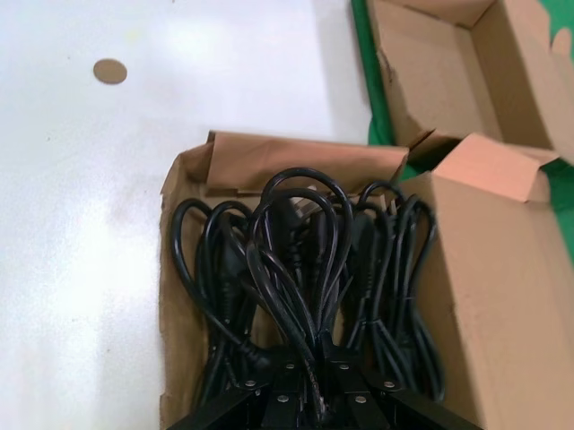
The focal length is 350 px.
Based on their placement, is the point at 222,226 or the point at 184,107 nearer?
the point at 222,226

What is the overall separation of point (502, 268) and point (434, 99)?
0.685 feet

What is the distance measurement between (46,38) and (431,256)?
0.373 metres

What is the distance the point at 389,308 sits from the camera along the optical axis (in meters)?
0.277

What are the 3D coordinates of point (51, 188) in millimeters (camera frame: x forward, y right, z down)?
(253, -172, -21)

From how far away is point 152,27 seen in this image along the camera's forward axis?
329 mm

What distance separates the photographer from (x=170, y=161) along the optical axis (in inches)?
11.48

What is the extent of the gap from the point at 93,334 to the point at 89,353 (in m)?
0.012

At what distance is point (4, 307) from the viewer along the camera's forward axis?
0.726 feet

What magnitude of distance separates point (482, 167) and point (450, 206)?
2.59 inches

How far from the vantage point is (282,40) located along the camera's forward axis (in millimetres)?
376

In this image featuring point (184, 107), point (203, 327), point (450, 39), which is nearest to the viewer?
point (203, 327)

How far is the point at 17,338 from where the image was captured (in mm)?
219

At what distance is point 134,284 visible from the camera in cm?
25.2

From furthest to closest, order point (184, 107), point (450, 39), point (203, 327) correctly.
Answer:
point (450, 39)
point (184, 107)
point (203, 327)

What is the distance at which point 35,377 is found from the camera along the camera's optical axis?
21.6cm

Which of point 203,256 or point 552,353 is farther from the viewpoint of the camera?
point 552,353

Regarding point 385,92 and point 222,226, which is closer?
point 222,226

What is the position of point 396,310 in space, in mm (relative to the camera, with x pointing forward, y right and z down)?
(277, 85, 74)

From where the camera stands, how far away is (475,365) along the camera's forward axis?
0.274 metres

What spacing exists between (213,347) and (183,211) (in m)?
0.097

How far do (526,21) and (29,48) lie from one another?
609mm

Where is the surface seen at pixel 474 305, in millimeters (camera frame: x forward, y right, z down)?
(298, 159, 75)
